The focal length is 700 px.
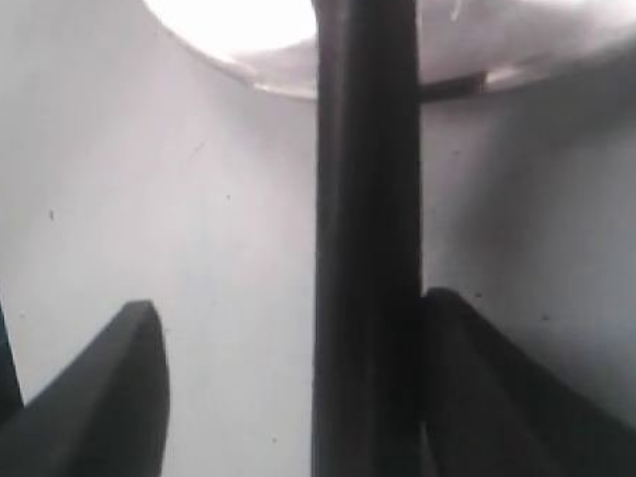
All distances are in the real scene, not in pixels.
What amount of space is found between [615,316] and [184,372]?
0.384 feet

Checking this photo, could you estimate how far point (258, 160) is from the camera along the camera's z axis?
157 millimetres

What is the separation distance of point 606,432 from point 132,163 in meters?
0.152

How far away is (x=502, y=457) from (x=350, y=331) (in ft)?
0.105

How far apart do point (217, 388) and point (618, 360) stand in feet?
0.335

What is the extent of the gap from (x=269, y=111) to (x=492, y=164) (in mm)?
56

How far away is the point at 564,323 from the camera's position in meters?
0.110

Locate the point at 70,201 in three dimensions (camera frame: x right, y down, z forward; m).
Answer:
(-0.083, -0.012, 0.229)

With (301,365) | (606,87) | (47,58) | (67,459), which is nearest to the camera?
(67,459)

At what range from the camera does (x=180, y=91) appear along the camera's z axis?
0.582 feet

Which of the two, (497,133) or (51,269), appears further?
(51,269)

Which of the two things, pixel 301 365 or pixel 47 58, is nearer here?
pixel 301 365

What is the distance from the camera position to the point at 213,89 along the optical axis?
0.167 metres

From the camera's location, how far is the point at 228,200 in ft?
0.548

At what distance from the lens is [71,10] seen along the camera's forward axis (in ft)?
0.710

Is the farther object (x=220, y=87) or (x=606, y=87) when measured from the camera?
(x=220, y=87)

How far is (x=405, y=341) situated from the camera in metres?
0.110

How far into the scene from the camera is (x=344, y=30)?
0.101 metres

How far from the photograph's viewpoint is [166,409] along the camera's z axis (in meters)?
0.124

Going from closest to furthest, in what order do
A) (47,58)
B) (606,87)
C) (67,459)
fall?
(67,459) < (606,87) < (47,58)

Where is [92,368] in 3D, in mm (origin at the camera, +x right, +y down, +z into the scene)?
(-31, 18, 97)

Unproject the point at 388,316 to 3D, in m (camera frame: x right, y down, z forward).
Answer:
(0.011, 0.012, 0.108)
